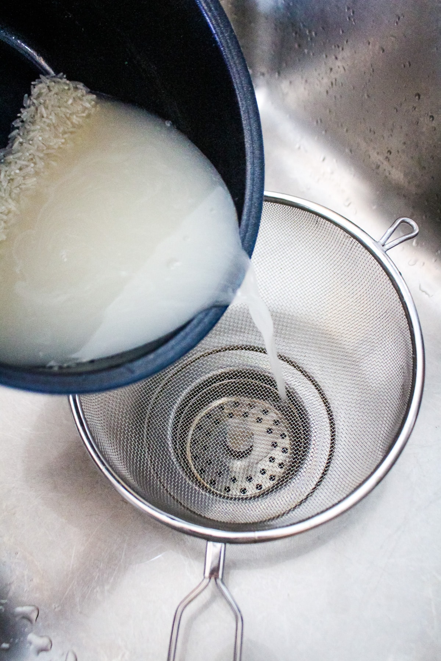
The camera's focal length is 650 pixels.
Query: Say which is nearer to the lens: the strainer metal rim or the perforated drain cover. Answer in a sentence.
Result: Looking at the strainer metal rim and the perforated drain cover, what sits nearer the lens is the strainer metal rim.
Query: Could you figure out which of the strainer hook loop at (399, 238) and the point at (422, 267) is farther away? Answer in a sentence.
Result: Out of the strainer hook loop at (399, 238) and the point at (422, 267), the one further from the camera is the point at (422, 267).
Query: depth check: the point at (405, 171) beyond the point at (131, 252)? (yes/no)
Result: yes
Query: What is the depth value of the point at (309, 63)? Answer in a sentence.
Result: Along the camera's viewing axis, the point at (309, 63) is 17.7 in out.
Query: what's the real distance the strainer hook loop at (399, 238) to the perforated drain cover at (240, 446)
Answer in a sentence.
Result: The actual distance between the strainer hook loop at (399, 238) and the perforated drain cover at (240, 446) is close to 6.2 in.
